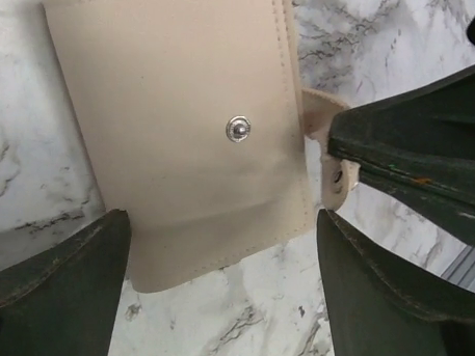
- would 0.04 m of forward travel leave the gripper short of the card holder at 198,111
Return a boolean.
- False
